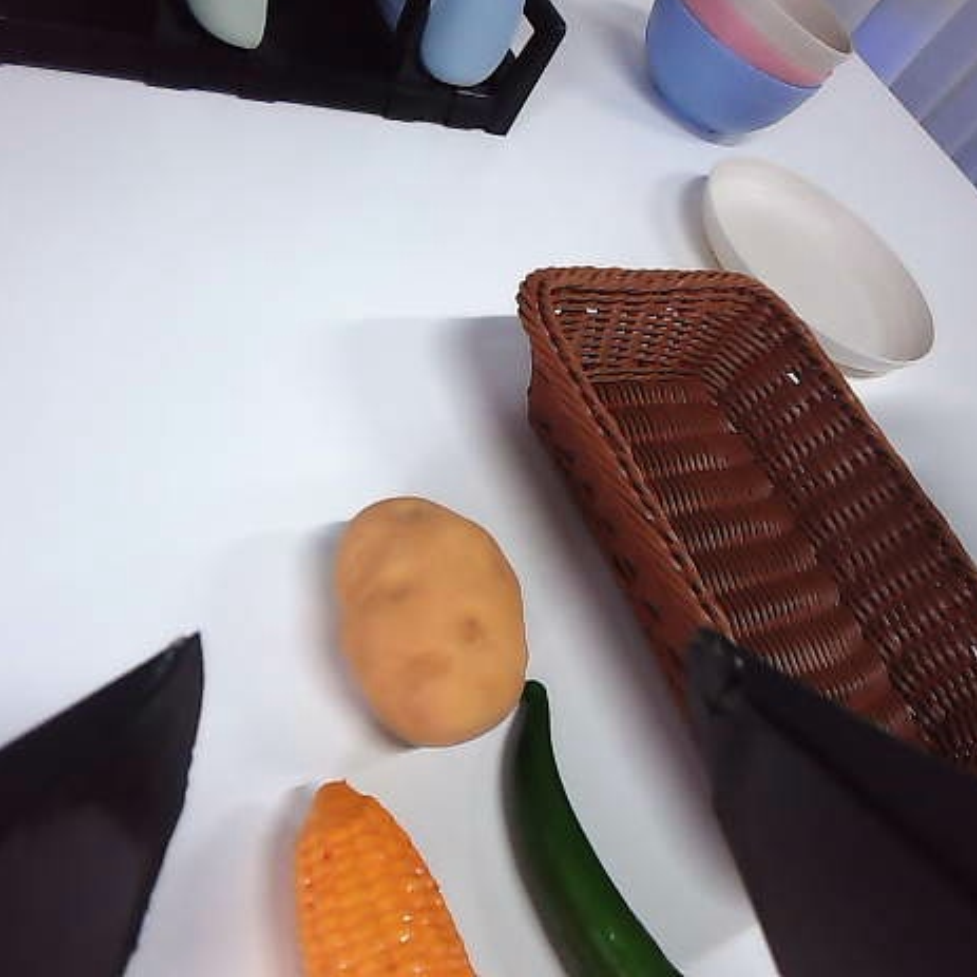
> The basket at (756, 513), relative to the gripper: left side or right side? Answer in a sentence.
It's right for the basket at (756, 513).
> Side of the orange-yellow corn at (372, 908) with respect to the end effector: left or right? Tell me briefly.
left
> How far does the potato at (427, 587) sit from the gripper fingertips? Answer in a sentence.
The potato at (427, 587) is 18.3 centimeters away.
> what's the forward distance to the orange-yellow corn at (372, 908) from the fingertips along the gripper's pointing direction
Answer in a sentence.
I'd say 8.7 centimeters.
> Forward distance along the tool axis, fingertips to the basket at (756, 513)? Tell me briefly.
33.5 centimeters forward.
